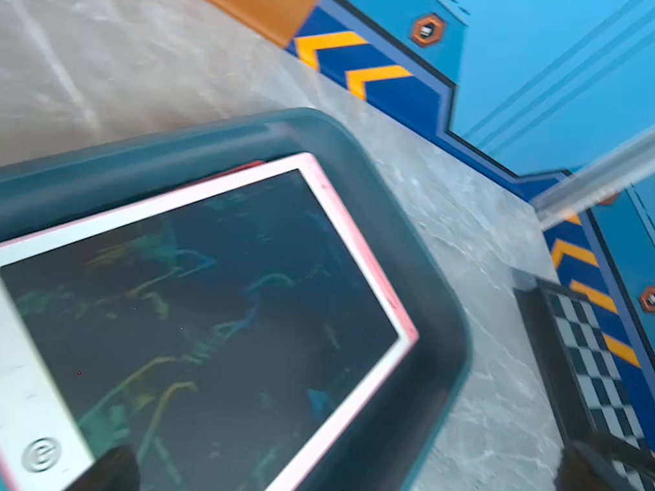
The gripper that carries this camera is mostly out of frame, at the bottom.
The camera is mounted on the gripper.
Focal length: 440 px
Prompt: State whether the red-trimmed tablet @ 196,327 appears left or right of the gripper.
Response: left

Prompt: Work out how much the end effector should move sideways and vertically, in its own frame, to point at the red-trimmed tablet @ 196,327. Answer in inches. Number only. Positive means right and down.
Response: [-3.7, 3.5]

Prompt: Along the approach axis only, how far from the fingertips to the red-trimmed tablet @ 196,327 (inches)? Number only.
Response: 5.9

